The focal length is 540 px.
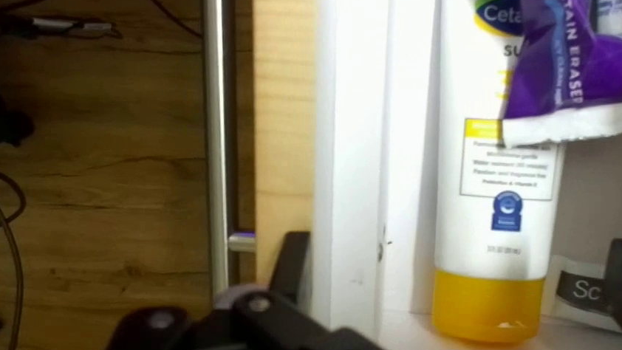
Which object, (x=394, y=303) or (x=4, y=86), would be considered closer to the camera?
(x=394, y=303)

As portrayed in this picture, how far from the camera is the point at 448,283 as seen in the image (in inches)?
8.24

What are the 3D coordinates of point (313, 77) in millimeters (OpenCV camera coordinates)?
(1, -26, 147)

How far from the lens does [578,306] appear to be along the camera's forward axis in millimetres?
215

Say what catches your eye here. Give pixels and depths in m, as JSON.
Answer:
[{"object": "yellow cap", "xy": [487, 307], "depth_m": 0.202}, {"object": "purple packet", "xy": [561, 65], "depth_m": 0.167}]

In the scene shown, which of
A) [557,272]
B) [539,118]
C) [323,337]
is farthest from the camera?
[557,272]

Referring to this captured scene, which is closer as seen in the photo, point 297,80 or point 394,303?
point 297,80

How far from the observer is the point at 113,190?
1094 mm

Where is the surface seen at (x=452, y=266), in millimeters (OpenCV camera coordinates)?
(55, 36, 207)

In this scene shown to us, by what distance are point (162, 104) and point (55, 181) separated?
0.915 feet

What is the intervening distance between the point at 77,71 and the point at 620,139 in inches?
40.67

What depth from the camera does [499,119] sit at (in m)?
0.188

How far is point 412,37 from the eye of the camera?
19.7 cm

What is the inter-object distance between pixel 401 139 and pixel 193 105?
857 mm

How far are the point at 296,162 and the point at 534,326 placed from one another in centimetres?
12.4

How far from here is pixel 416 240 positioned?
0.222 metres

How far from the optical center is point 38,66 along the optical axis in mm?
1069

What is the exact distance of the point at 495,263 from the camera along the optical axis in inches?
7.83
